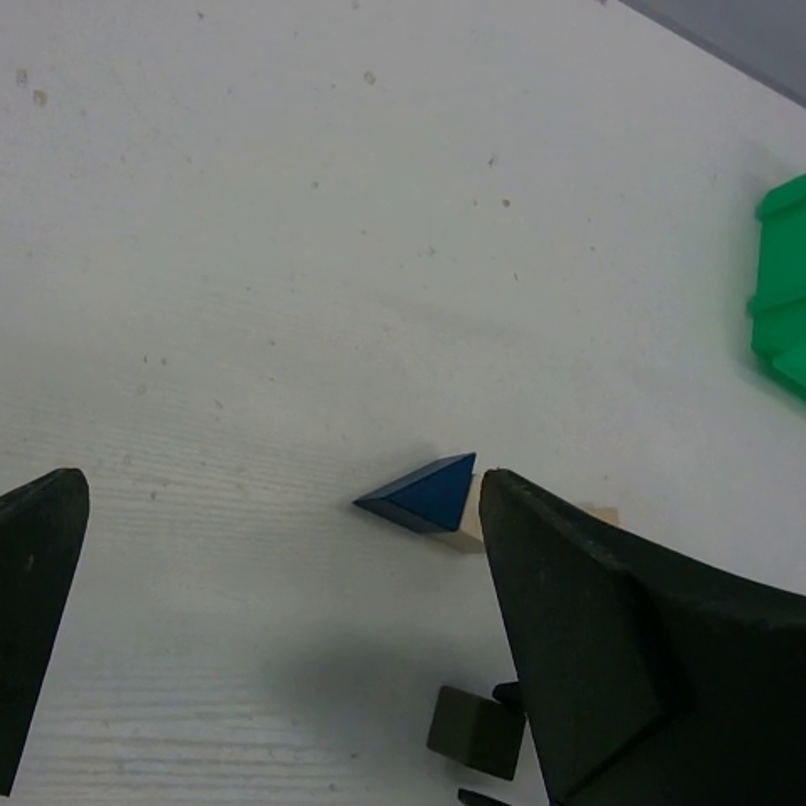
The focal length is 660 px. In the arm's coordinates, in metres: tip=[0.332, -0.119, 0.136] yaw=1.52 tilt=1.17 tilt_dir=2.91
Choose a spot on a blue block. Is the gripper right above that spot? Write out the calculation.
Blue block: at (423, 502)
Spot straight below the gripper: (157, 556)
Gap right in the picture ≈ 0.113 m
Gap up in the picture ≈ 0.025 m
Picture right, in the arm's axes = (cos(yaw), sin(yaw)) = (cos(1.52), sin(1.52)) = (0.051, 0.999)
Picture up, in the arm's axes = (-sin(yaw), cos(yaw)) = (-0.999, 0.051)
Move = gap right * picture right + gap up * picture up = 0.113 * (0.051, 0.999) + 0.025 * (-0.999, 0.051) = (-0.019, 0.114) m
New position = tip + move = (0.332, -0.119) + (-0.019, 0.114) = (0.313, -0.005) m
Distance to move = sqrt((-0.019)^2 + 0.114^2) = 0.116 m
Lined up (within 0.02 m)? 0.116 >= 0.02, so no
